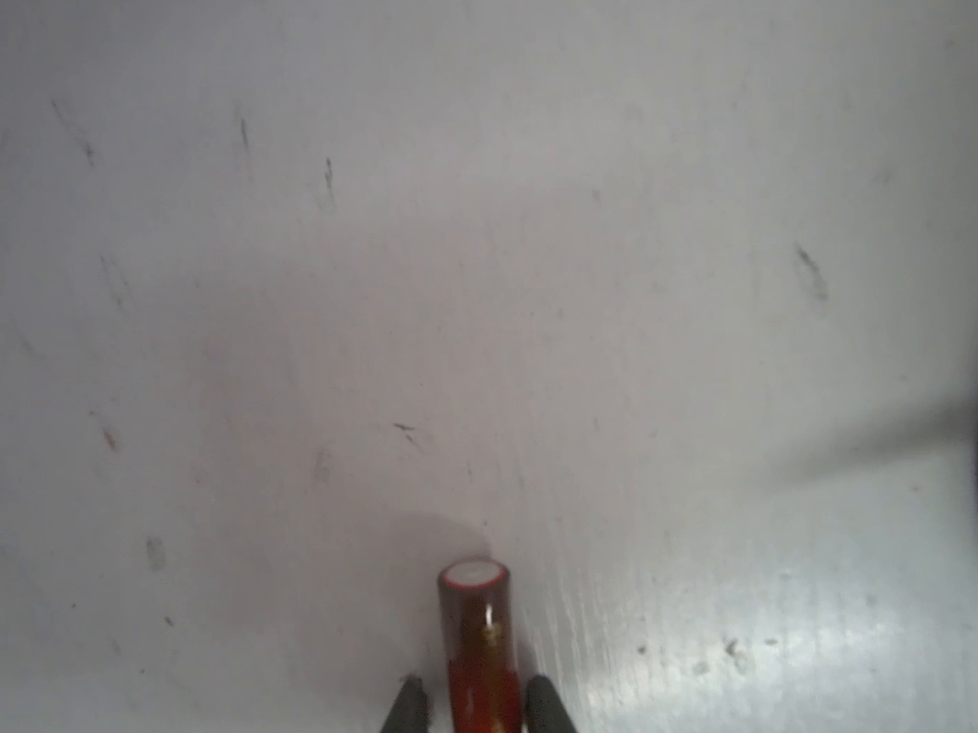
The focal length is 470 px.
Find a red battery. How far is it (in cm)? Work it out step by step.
Position in the image: (474, 582)
Edges: (449, 690), (519, 683)
Size in pixels = √((519 - 449)² + (690 - 683)²) = 70 px
True size ≈ 1.2 cm
Depth = focal length · true size / size in pixels = 470 · 1.2 / 70 = 8.1 cm
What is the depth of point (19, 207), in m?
0.091
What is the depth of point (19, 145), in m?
0.089
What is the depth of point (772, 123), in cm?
7.8
